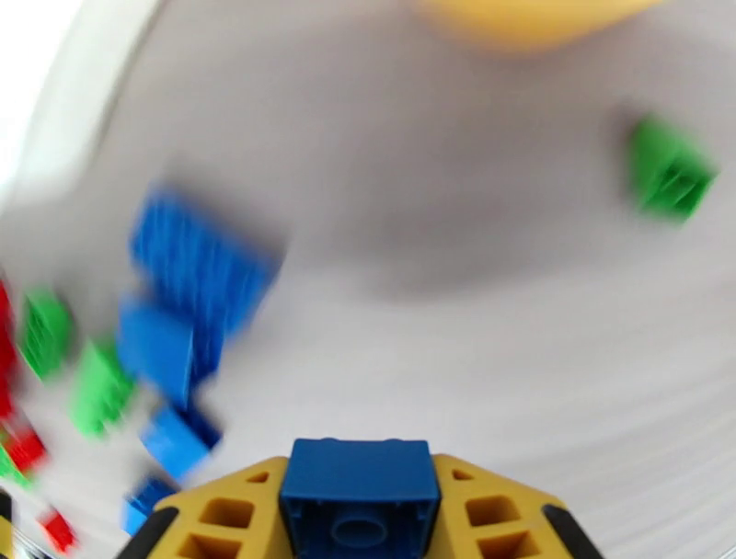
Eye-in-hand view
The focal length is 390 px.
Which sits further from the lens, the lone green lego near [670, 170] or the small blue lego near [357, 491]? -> The lone green lego is farther.
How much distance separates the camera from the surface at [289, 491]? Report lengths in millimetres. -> It's 66 millimetres away.
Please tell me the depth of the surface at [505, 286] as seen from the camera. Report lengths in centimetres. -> Around 14.6 centimetres.
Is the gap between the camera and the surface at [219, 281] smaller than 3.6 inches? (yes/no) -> no
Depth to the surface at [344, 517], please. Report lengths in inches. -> 2.6 inches or so.
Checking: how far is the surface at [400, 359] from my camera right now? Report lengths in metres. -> Close to 0.156 metres.
